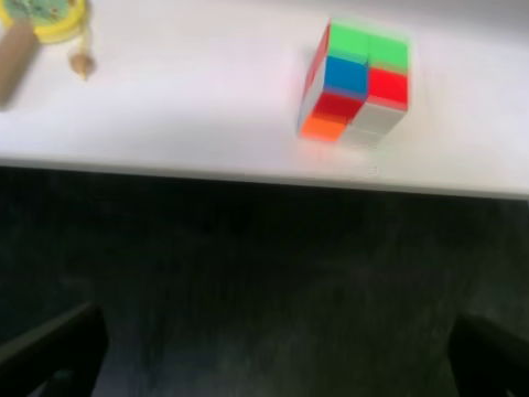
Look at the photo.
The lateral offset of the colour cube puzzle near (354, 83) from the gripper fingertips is four centimetres right.
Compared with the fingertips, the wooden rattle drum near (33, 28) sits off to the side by fifteen centimetres left.
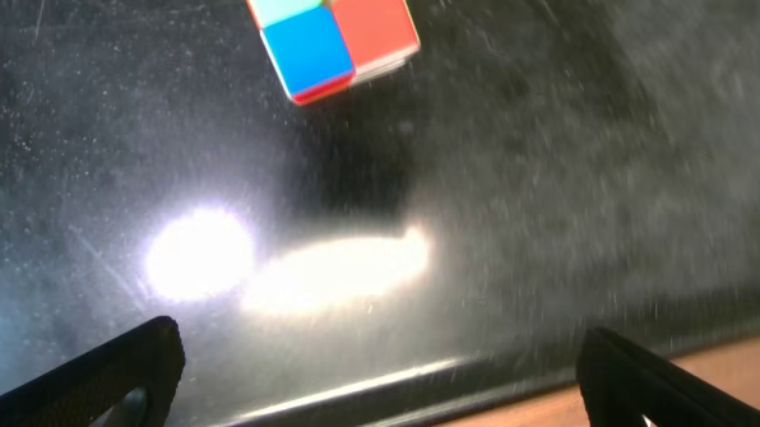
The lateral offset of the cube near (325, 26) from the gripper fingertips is two centimetres left.
